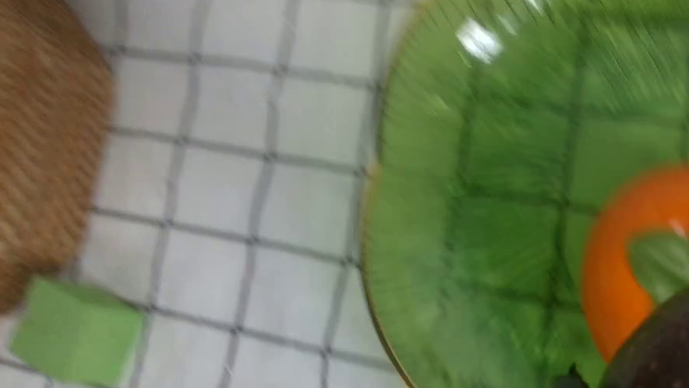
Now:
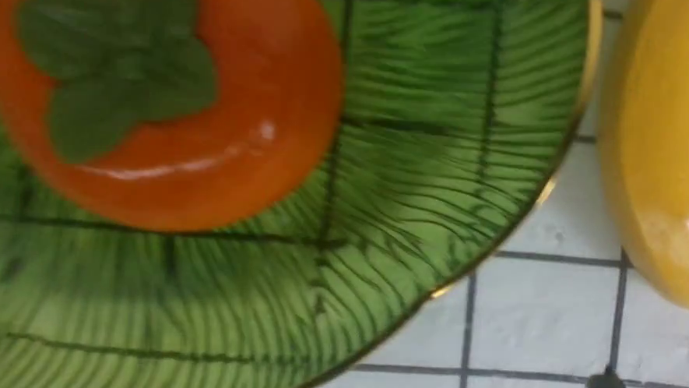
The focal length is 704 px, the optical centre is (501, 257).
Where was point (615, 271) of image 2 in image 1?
out of view
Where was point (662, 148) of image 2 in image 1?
out of view
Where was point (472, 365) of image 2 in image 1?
out of view
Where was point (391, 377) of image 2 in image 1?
out of view
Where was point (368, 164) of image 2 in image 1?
out of view
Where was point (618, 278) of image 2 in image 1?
out of view
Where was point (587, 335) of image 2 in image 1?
out of view
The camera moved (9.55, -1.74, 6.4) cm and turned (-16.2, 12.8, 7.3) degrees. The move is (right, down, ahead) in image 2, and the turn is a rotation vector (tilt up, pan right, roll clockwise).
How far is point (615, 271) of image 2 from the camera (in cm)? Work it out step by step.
Same point in image 1: out of view, so can't triangulate
Depth by eye ≈ 23.3 cm
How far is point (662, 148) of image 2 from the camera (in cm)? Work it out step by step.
Same point in image 1: out of view, so can't triangulate
Depth by eye ≈ 19.5 cm
